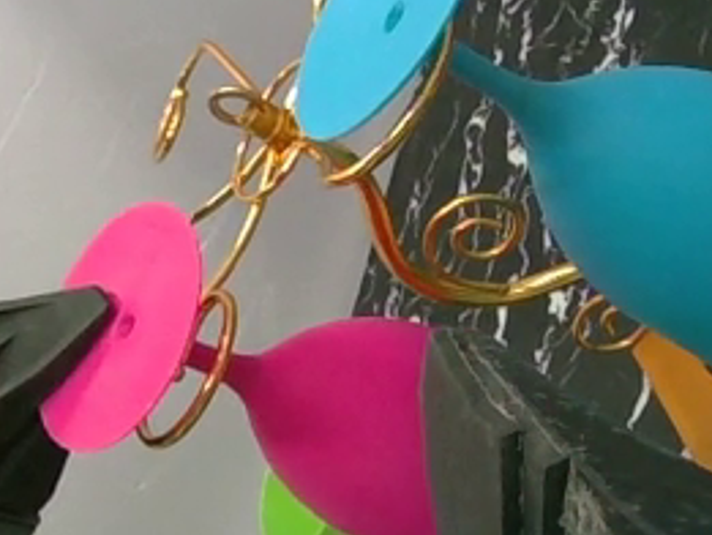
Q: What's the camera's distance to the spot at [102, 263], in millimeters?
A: It's 324 mm away.
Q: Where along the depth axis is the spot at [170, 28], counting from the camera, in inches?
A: The camera is 35.5 in from the spot at [170, 28].
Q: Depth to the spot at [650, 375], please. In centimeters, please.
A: Around 60.0 cm.
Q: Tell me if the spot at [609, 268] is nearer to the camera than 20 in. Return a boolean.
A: True
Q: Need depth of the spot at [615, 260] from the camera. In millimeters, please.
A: About 310 mm.
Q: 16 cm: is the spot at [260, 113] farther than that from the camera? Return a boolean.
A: True
